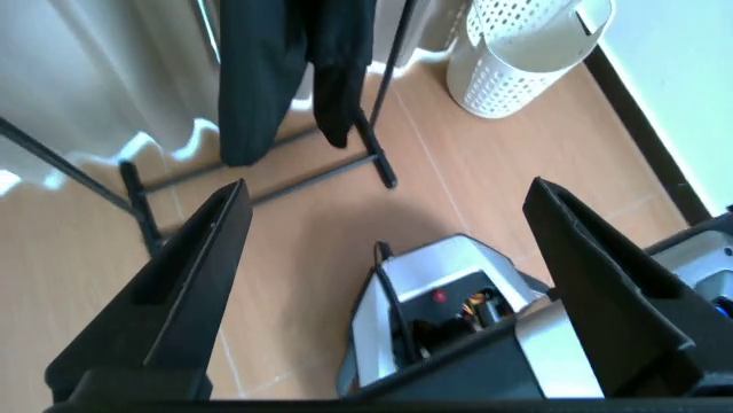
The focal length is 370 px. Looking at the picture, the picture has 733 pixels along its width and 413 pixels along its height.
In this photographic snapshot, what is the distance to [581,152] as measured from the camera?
4.700 feet

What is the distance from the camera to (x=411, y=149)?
4.403 ft

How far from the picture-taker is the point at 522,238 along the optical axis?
1299 millimetres

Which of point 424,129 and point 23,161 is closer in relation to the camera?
point 23,161

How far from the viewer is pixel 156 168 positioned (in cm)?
122.5

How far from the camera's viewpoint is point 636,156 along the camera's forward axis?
56.92 inches

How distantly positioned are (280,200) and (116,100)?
0.517m

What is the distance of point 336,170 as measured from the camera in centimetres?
126.0

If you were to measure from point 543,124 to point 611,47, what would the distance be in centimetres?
41.2

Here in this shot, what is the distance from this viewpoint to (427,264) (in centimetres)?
96.6

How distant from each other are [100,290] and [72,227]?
22.8 cm

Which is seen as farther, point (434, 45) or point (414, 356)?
point (434, 45)

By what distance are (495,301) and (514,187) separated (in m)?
0.544

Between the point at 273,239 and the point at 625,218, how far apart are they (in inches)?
50.01

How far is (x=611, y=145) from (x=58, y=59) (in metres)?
1.746

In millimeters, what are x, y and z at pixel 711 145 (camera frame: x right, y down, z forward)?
(1164, -206, 1233)

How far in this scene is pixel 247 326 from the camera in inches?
42.83

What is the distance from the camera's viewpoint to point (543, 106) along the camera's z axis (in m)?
1.479

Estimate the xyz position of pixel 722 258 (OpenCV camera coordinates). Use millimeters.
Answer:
(307, 45, 316)

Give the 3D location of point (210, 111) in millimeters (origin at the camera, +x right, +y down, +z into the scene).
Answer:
(-498, -308, 1204)

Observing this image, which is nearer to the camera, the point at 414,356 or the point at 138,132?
the point at 414,356
